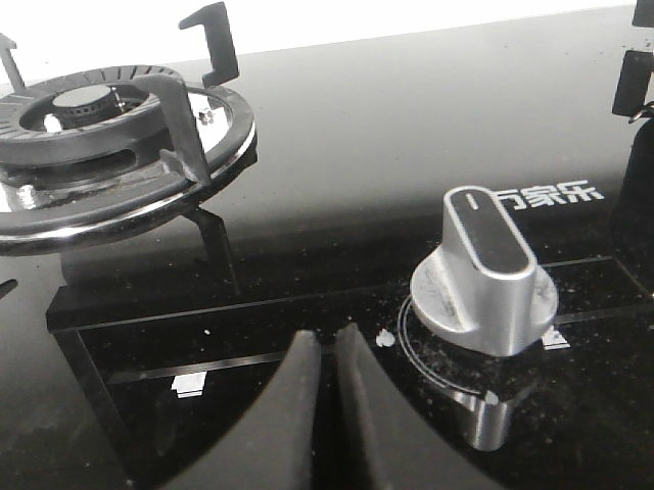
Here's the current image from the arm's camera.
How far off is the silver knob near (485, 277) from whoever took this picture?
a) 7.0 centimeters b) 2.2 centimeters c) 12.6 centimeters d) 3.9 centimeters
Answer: c
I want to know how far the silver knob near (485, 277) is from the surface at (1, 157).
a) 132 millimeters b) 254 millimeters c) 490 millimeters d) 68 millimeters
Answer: b
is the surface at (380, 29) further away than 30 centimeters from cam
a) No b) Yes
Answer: b
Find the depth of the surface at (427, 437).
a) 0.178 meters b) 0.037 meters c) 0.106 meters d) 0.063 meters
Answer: d
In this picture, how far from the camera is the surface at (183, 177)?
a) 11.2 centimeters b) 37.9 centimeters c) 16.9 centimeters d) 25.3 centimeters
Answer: d
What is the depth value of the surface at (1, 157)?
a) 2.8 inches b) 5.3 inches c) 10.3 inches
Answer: c
